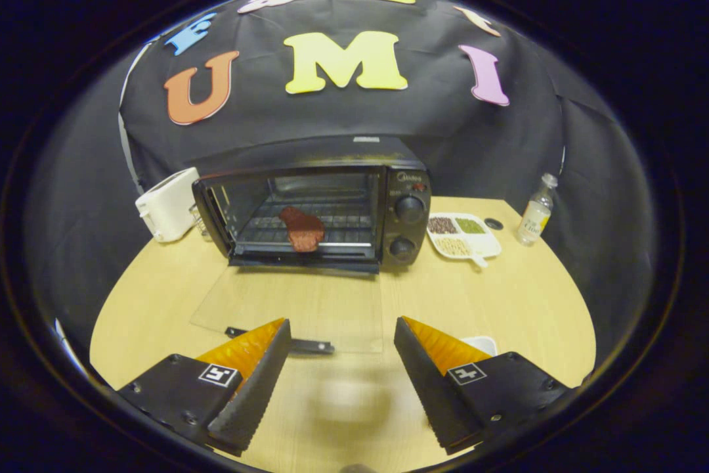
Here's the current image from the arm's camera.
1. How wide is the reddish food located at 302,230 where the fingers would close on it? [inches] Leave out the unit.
2.4
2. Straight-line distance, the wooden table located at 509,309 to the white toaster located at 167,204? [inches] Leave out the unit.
30.7
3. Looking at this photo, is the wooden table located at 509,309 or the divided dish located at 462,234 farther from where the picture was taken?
divided dish
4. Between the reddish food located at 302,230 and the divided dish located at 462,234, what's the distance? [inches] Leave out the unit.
12.7
